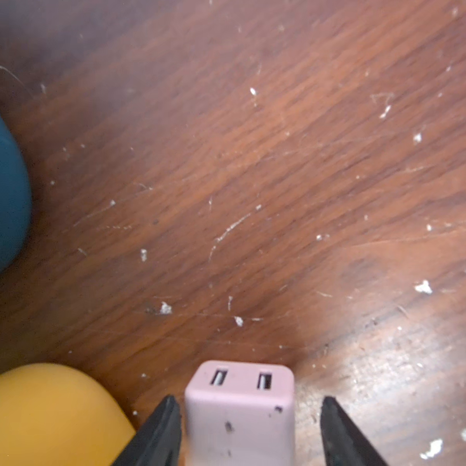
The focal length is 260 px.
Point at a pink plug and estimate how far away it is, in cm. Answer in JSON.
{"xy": [238, 395], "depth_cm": 8.1}
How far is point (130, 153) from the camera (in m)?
0.108
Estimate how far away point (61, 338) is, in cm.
12.3
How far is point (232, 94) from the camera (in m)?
0.099
